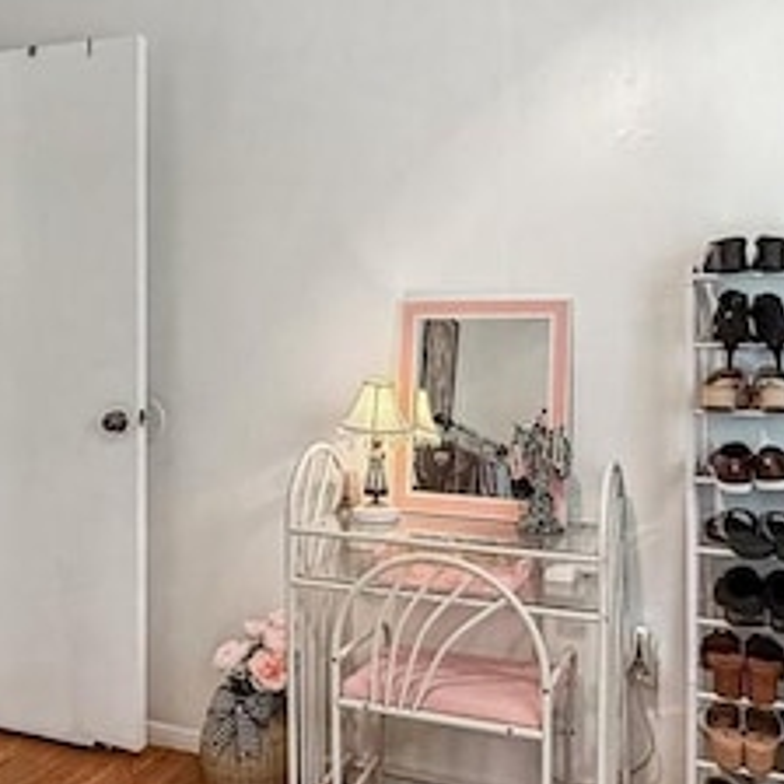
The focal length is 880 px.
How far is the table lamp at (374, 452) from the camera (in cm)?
227.3
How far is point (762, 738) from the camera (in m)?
1.88
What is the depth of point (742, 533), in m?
1.93
